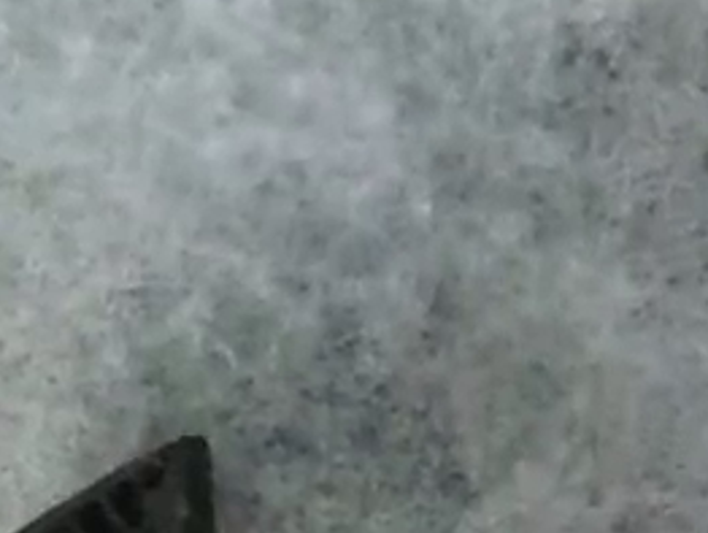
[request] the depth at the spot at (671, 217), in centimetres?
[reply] 13.0
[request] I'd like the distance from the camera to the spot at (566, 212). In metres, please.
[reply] 0.128
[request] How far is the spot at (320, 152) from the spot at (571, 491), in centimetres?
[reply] 4.6
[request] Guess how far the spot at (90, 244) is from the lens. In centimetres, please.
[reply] 11.9
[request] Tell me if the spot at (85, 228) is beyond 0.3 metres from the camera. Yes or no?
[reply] no
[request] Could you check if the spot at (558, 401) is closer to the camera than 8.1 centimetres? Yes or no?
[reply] no
